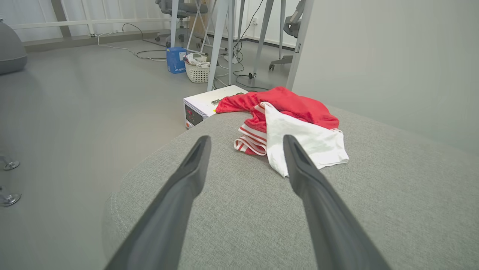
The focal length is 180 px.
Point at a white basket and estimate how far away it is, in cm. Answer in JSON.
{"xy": [198, 73], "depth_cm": 141.7}
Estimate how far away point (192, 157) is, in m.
0.087
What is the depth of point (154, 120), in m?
1.078
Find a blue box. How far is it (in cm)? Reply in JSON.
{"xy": [177, 51], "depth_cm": 151.8}
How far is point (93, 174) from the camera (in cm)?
73.7
